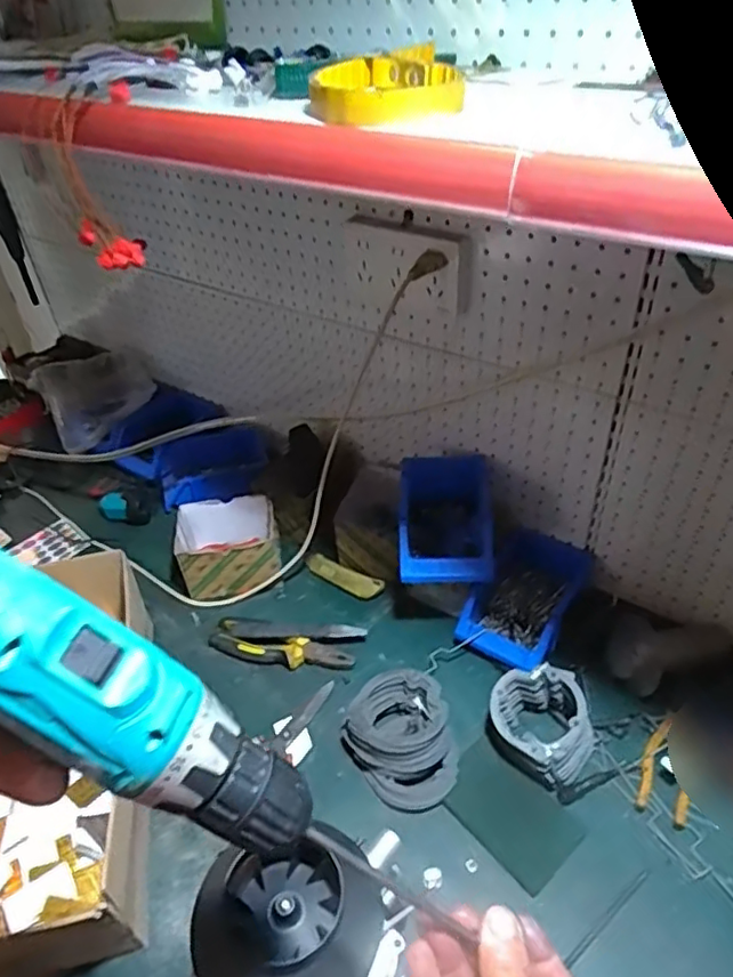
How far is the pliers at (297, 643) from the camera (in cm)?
88.3
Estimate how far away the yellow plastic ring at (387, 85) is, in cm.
47.6
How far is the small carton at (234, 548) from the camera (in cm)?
96.8
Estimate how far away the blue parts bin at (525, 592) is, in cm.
87.4
